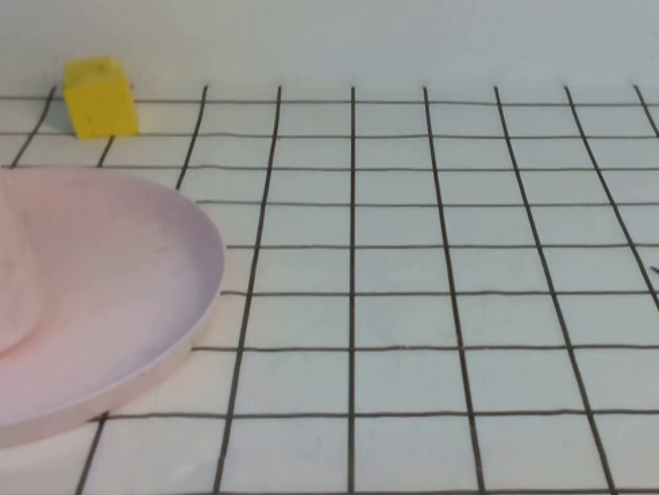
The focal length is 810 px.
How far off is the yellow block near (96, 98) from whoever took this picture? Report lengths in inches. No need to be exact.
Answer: 20 inches
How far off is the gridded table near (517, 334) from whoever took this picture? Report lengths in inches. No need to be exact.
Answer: 16 inches
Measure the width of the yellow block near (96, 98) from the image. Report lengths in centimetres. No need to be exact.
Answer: 4 centimetres
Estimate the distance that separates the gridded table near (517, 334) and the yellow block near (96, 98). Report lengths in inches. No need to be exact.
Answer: 12 inches
